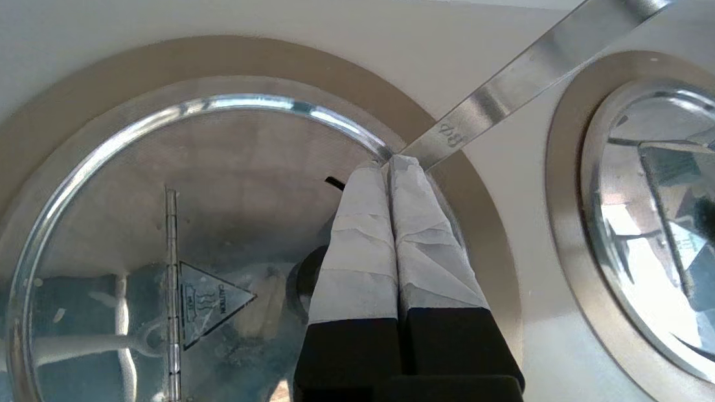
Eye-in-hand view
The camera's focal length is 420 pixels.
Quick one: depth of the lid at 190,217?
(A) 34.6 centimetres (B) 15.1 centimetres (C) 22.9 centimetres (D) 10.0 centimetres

C

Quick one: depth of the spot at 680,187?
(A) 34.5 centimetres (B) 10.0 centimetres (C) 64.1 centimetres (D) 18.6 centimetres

A

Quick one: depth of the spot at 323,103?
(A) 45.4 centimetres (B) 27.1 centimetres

B

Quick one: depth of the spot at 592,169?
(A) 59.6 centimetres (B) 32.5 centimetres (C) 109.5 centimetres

B

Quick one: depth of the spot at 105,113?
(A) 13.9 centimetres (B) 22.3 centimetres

B

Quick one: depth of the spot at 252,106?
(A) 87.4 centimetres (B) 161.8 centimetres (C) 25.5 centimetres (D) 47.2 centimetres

C

